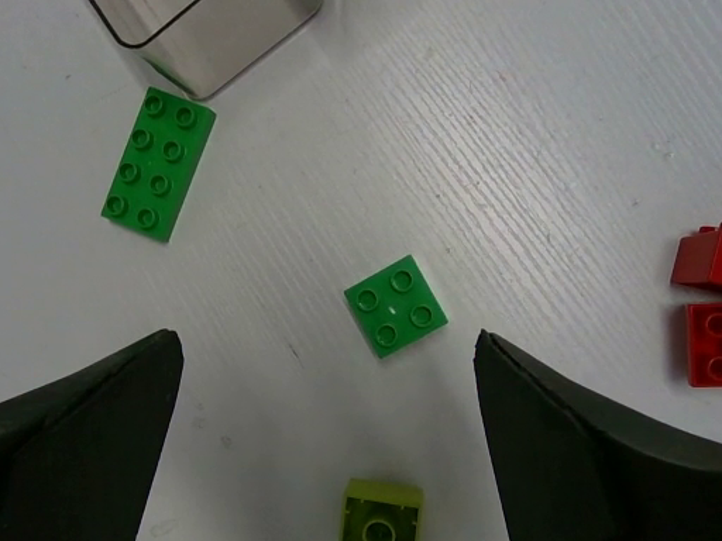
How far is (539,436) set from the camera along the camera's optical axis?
102 mm

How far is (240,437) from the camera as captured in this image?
248 mm

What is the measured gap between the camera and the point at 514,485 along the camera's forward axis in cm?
11.7

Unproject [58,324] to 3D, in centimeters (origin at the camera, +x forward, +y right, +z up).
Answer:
(26.1, -14.6, -2.6)

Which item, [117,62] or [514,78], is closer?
[514,78]

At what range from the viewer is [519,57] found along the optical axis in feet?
0.78

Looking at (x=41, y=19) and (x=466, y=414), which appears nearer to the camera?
(x=466, y=414)

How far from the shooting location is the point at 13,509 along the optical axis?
7.5 centimetres

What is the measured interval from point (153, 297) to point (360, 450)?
4.65 inches

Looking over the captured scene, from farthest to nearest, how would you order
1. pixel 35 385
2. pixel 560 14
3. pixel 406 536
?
1. pixel 35 385
2. pixel 560 14
3. pixel 406 536

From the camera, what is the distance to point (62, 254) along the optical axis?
262mm

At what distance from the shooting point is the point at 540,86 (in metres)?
0.24

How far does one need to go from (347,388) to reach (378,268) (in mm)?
54

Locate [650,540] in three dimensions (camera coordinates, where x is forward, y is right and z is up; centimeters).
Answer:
(6.5, 3.4, -3.2)

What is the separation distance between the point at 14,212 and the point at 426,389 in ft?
0.71

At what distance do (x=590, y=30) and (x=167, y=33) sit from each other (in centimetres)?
17.1

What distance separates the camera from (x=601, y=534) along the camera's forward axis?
0.08 m

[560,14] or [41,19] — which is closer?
[560,14]

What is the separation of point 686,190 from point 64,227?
279 millimetres

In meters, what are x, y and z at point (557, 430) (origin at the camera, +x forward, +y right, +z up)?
(0.093, 0.033, -0.027)

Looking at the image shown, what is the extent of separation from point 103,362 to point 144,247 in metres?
0.15

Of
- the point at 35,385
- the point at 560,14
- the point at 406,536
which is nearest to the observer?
the point at 406,536

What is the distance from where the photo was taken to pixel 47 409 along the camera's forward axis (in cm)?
8.9
